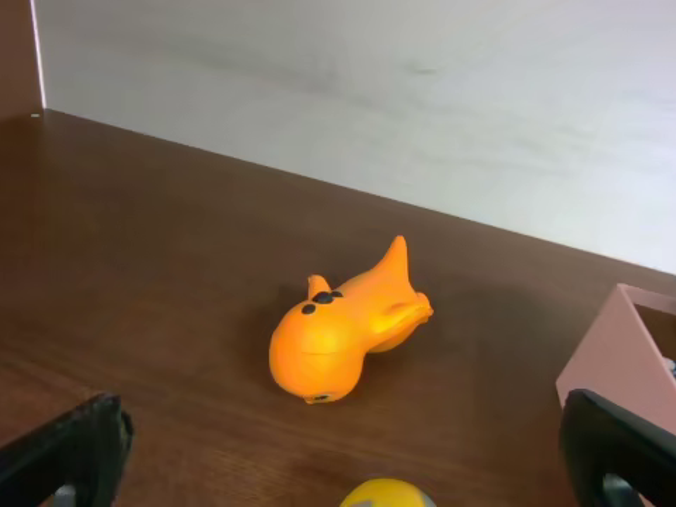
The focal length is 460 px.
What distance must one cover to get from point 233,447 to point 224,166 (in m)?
0.423

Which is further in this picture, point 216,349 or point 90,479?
point 216,349

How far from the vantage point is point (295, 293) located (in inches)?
16.13

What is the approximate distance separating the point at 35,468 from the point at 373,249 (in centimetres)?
44.1

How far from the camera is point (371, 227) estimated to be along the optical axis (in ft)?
1.788

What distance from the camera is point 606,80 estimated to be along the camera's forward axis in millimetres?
513

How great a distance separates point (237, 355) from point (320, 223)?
232 mm

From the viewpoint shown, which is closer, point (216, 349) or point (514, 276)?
point (216, 349)

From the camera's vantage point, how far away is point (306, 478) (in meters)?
0.263

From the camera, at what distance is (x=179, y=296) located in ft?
1.238

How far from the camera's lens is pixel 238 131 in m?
0.634

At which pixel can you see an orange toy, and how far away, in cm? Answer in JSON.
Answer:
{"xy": [345, 327], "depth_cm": 29.0}

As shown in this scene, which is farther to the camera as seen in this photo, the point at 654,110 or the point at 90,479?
the point at 654,110

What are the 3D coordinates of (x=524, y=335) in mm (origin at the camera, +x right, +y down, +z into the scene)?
(173, 77, 419)

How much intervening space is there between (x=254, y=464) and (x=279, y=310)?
141mm

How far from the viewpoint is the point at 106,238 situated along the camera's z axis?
1.399 feet

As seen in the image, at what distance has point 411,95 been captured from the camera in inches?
22.23

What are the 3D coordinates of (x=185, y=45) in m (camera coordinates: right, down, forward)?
(-0.198, -0.270, 0.597)
